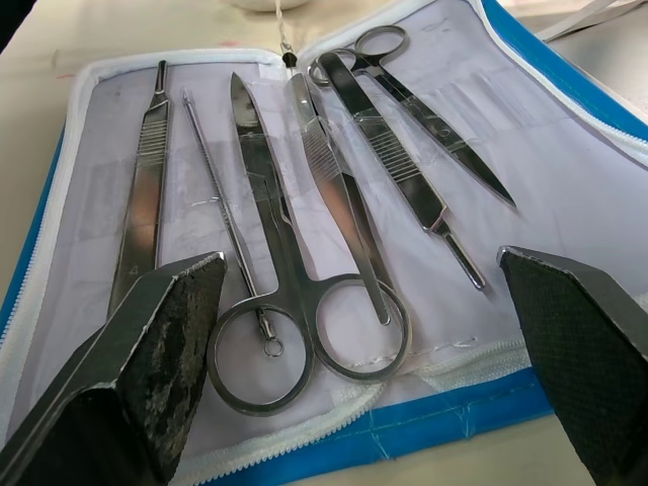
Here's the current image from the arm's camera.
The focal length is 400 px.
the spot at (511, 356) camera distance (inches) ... 3.3
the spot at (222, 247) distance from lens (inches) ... 4.2
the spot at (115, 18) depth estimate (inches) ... 8.8
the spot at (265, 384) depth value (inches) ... 3.3
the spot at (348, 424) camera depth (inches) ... 3.1
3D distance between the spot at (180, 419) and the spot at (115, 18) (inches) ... 9.3
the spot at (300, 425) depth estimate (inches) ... 3.0
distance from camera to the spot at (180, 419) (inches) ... 2.8
